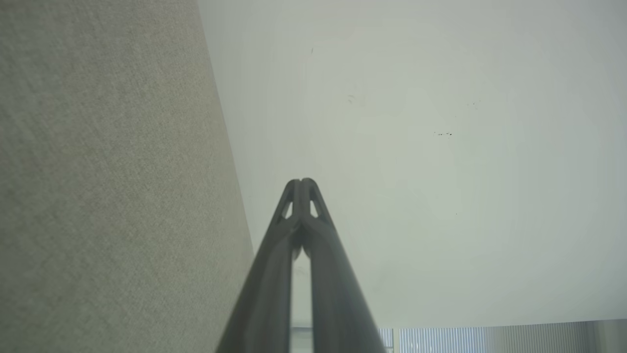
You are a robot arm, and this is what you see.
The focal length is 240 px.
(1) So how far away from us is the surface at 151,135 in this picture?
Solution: 7.4 in
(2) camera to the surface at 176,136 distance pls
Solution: 8.7 in
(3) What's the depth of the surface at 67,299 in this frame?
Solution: 4.9 in
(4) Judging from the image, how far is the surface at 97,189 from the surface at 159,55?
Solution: 4.7 in
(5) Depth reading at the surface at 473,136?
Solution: 17.2 in
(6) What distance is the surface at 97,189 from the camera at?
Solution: 5.6 in
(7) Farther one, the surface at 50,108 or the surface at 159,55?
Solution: the surface at 159,55
